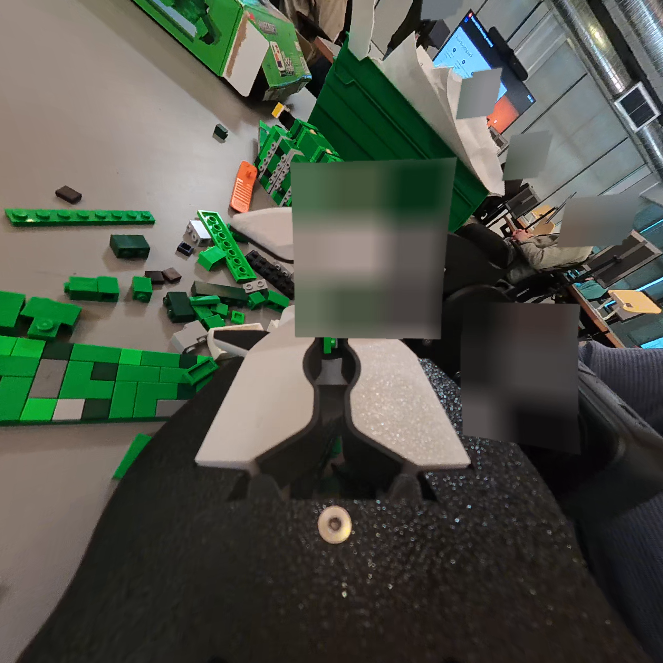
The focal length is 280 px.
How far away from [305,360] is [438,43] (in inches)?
211.85

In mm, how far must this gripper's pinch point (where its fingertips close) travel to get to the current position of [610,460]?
115

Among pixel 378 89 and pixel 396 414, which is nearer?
pixel 396 414

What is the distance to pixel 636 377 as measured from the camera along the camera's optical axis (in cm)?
26.6

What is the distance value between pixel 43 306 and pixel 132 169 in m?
0.129

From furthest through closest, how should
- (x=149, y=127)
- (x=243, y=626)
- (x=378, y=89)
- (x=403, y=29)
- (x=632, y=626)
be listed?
(x=403, y=29), (x=378, y=89), (x=149, y=127), (x=632, y=626), (x=243, y=626)

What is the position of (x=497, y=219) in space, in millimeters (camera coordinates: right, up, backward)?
(2196, 1486, -3690)

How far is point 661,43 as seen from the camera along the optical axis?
3.084m

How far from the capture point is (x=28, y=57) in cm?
18.9

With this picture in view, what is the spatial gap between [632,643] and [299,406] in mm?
70

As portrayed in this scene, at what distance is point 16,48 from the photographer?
0.187m

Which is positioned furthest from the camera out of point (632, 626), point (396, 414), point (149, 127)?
point (149, 127)

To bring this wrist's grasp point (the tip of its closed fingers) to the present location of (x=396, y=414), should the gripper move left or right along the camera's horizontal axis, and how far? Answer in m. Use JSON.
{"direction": "right", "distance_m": 0.018}

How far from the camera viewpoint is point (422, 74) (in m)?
0.329

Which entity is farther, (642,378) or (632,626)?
(642,378)

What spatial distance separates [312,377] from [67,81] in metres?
0.285

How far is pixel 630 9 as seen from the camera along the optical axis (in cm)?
310.2

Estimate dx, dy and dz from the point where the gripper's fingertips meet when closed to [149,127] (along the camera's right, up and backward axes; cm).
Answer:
(-14.9, 15.8, -8.4)

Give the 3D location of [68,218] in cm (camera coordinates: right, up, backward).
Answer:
(-13.7, 5.9, -14.5)

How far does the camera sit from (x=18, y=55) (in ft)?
0.607

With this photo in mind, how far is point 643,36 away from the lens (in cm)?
318.2

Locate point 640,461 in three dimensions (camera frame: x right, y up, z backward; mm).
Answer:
(93, -39, -84)

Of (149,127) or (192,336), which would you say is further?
(149,127)

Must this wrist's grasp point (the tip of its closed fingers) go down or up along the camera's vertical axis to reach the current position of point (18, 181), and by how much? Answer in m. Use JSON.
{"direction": "up", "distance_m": 0.068}

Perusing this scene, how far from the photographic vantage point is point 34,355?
107mm

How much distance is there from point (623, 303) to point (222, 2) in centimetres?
321.7

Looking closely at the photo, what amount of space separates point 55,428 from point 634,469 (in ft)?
0.645
